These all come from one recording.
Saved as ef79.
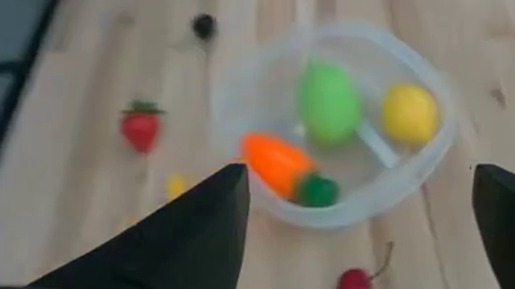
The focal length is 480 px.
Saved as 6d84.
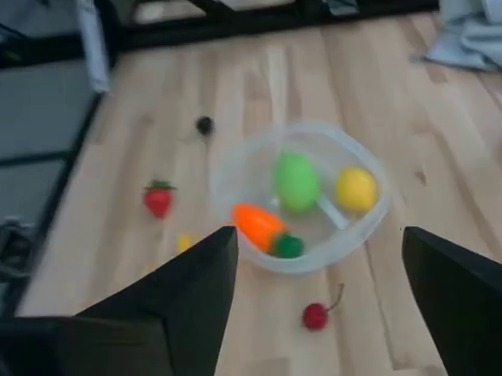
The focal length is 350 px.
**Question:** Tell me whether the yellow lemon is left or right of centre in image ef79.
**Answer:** right

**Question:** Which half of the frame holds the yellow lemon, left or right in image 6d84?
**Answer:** right

